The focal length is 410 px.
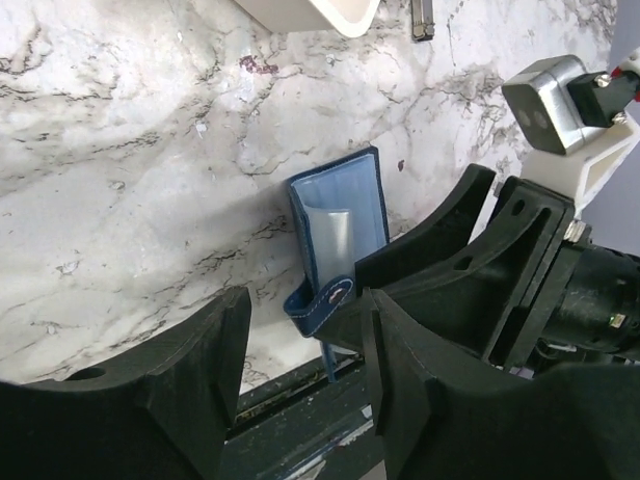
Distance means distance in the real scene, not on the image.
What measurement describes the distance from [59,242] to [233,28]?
140mm

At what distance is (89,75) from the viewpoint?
7.15 inches

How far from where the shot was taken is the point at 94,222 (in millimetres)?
195

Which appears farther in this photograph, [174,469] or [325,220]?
[325,220]

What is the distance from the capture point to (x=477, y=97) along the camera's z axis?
380mm

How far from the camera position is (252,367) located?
0.910 ft

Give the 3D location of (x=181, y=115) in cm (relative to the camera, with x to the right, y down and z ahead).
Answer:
(-7.2, -6.4, 21.1)

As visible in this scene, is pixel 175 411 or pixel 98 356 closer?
pixel 175 411

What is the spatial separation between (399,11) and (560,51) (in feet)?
0.953

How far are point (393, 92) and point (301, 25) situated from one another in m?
0.121

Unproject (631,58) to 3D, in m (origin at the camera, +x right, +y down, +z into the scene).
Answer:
(0.137, -0.080, 0.177)

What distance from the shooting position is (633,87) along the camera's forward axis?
6.85 inches

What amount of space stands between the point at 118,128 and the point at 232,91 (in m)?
0.064

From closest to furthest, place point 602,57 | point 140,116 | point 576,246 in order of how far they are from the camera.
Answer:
point 576,246 < point 140,116 < point 602,57

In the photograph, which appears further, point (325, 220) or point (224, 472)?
point (224, 472)

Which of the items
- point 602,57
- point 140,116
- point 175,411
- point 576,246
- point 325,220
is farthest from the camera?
point 602,57

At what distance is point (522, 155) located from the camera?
46.4 cm

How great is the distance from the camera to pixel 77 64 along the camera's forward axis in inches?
6.99

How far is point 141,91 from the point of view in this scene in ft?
0.644

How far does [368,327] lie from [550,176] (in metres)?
0.124

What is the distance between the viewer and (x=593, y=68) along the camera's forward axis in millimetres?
546

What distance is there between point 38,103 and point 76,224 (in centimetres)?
5.4

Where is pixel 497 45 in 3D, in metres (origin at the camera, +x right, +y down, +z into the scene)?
(0.168, -0.185, 0.383)
